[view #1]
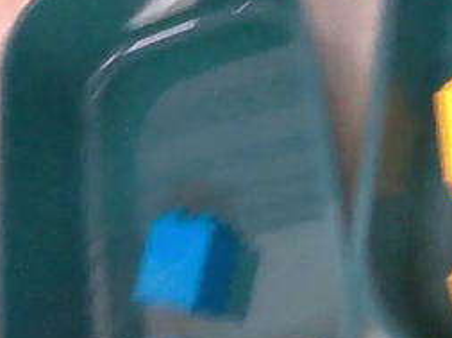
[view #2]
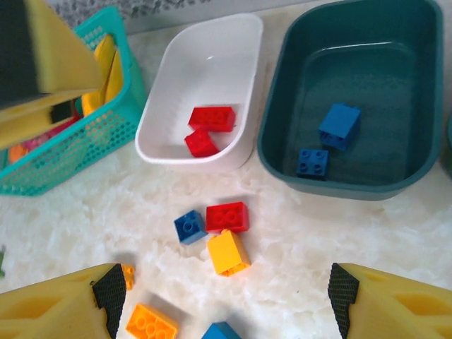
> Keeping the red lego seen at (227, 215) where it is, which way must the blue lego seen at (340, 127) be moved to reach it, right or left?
Left.
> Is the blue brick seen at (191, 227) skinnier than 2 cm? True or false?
False.
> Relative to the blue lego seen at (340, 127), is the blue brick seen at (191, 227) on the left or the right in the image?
Left.
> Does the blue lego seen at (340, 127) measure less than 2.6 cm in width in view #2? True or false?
False.
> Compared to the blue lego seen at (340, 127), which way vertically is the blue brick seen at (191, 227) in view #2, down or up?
Down.
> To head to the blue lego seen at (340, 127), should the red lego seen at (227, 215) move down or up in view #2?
Up.
